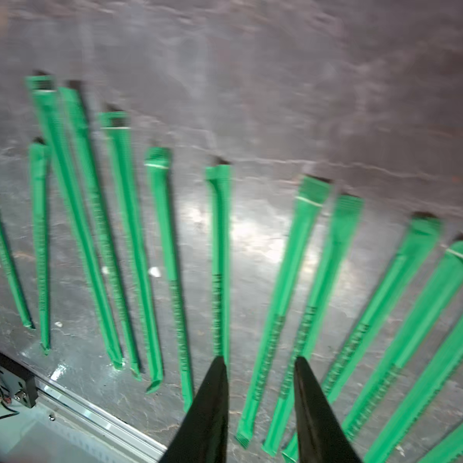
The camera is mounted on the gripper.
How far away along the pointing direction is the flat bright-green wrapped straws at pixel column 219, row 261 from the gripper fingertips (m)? The fingertips would come level with the flat bright-green wrapped straws at pixel column 219, row 261 after a forward move of 0.080 m.
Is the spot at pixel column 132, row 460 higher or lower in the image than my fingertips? In the image, the spot at pixel column 132, row 460 appears lower than the fingertips.
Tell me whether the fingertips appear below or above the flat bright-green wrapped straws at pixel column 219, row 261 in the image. The fingertips appear below the flat bright-green wrapped straws at pixel column 219, row 261 in the image.
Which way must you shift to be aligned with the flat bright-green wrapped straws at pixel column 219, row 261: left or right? To line up with the flat bright-green wrapped straws at pixel column 219, row 261, the gripper must shift left.
